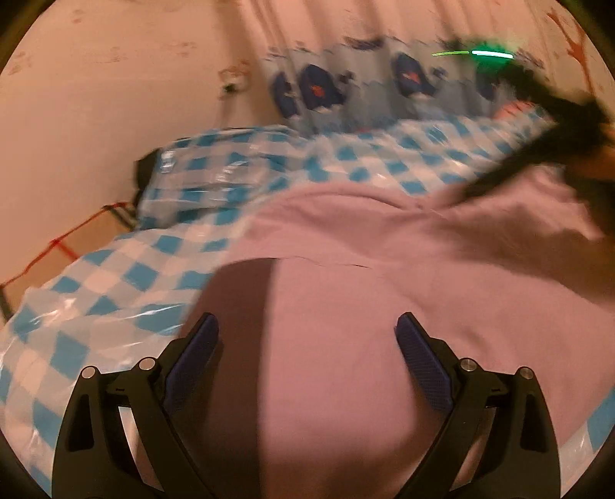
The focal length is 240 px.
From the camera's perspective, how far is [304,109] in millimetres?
876

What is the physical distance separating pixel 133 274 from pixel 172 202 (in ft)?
0.72

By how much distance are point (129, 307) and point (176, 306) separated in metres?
0.09

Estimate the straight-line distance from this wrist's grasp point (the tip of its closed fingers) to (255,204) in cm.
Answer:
47.6

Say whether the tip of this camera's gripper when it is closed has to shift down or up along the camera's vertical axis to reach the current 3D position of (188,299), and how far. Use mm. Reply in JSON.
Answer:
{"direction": "down", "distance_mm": 40}

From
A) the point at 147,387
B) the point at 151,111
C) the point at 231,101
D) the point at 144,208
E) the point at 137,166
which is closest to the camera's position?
the point at 147,387

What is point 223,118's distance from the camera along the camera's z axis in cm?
103.2

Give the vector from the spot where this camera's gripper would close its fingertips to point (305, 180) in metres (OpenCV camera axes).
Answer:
(0.000, -0.217, 0.482)

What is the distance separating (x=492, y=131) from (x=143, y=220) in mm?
1113

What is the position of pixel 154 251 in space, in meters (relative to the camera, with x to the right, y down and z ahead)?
(-0.312, 0.006, 0.423)

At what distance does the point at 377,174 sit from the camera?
1.921 feet

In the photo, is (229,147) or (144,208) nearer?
(144,208)

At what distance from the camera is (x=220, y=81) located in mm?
937

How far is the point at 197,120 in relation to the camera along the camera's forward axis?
100.5 cm

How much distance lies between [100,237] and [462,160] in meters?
0.99

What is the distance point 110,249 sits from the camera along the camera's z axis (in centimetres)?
36.4

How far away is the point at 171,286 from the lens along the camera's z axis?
1.171 feet

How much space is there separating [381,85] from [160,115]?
3.267ft

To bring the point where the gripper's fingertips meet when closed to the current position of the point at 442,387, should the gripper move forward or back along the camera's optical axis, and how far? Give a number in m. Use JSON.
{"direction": "back", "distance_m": 0.067}

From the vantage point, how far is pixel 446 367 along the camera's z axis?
0.220 ft

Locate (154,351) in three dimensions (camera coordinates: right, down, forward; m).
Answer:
(-0.186, 0.126, 0.232)

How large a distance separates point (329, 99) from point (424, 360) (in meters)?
1.08

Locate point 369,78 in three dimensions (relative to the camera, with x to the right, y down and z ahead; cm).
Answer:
(27.7, -74.0, 81.1)

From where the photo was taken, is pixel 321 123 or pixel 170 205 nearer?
pixel 170 205

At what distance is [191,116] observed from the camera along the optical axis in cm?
98.7

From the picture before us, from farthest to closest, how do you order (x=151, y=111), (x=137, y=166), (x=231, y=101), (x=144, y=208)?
(x=231, y=101)
(x=151, y=111)
(x=137, y=166)
(x=144, y=208)

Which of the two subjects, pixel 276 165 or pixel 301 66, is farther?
pixel 301 66
